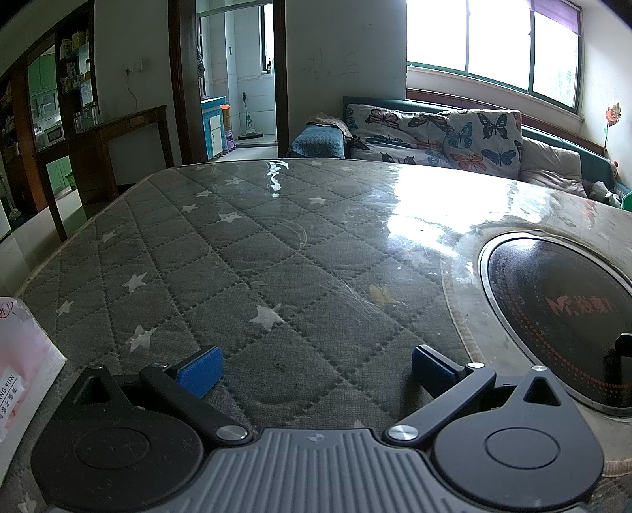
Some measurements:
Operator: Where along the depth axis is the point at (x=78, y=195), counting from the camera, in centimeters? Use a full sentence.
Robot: The point at (x=78, y=195) lies at roughly 231.7 cm from the camera.
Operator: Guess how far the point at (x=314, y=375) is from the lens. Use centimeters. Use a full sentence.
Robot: In camera coordinates, the point at (x=314, y=375) has a depth of 14.6 cm.
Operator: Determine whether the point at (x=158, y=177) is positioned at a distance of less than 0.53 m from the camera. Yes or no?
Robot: yes
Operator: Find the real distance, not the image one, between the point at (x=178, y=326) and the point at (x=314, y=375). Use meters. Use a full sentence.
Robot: The vector from the point at (x=178, y=326) to the point at (x=314, y=375) has a length of 0.093 m.
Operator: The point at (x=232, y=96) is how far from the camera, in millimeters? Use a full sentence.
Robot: The estimated depth of the point at (x=232, y=96) from the camera is 3364 mm.
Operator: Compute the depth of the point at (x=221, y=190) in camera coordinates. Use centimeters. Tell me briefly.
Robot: The point at (x=221, y=190) sits 34.6 cm from the camera.
